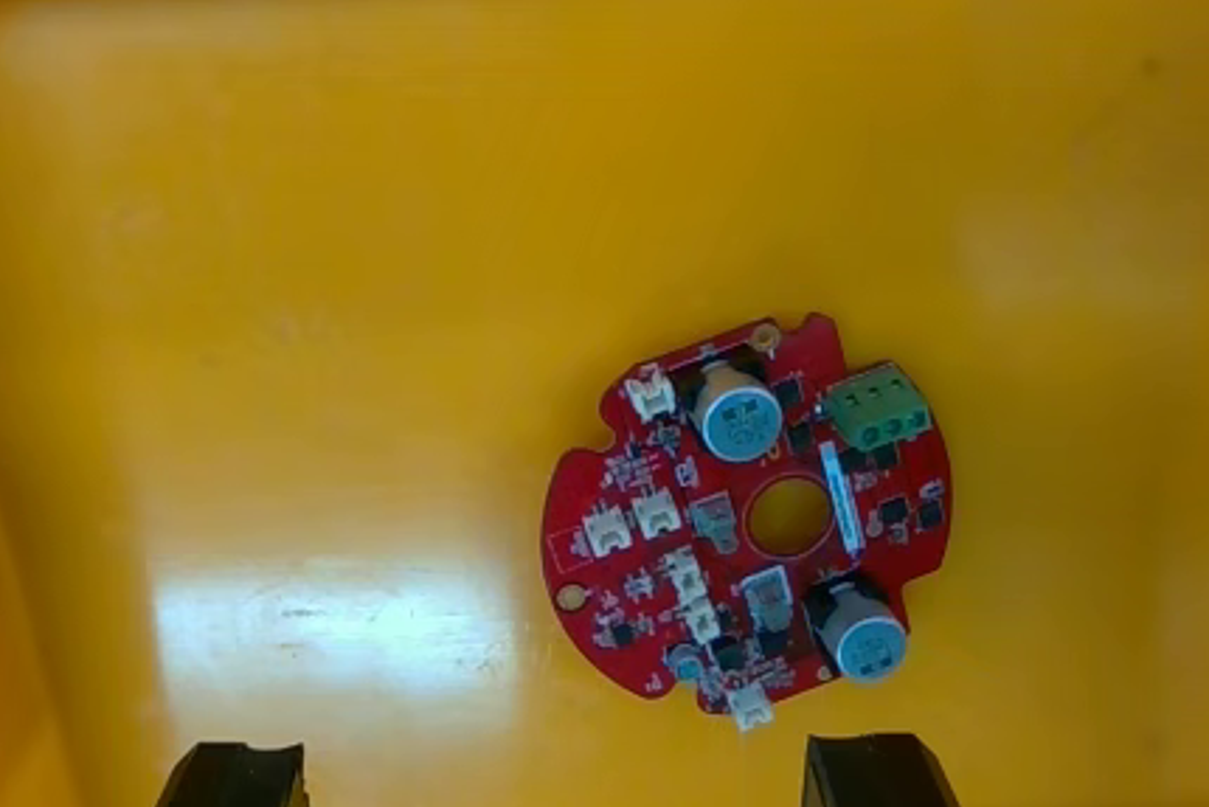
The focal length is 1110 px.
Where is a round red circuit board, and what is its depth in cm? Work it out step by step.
Pixel: (679, 544)
Opposite edges: (552, 600), (942, 449)
Size in the image = √((942 - 552)² + (600 - 449)²) = 418 px
True size ≈ 9.0 cm
Depth = focal length × true size / size in the image = 1110 × 9.0 / 418 = 23.9 cm
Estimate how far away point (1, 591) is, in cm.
24.7
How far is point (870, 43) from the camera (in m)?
0.21
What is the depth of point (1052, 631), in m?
0.26
